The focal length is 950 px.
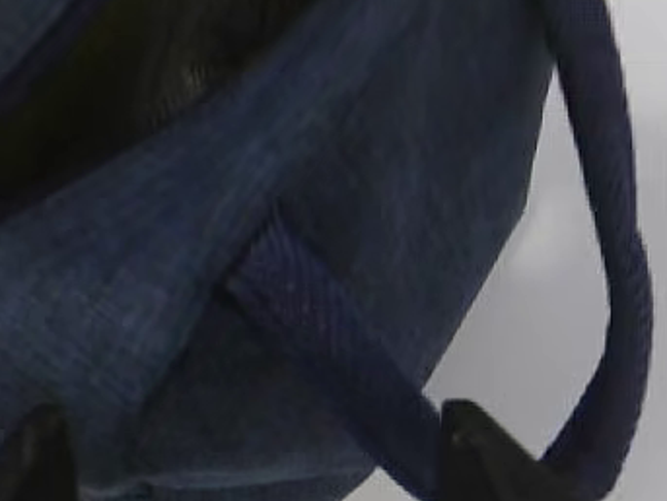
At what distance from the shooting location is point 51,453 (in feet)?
0.343

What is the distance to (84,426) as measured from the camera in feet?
0.486

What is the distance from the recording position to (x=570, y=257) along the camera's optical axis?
37.4cm

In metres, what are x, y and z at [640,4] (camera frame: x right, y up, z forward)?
(0.138, 0.111, 0.450)

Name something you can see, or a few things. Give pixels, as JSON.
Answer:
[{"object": "bag", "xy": [119, 228]}]

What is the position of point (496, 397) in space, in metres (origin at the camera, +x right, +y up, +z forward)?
(0.057, -0.052, 0.341)

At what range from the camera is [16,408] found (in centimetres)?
14.7

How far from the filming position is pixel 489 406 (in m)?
0.340

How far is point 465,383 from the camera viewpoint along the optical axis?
0.344 m

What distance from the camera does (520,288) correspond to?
36.6 cm

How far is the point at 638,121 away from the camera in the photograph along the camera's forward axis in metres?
0.412
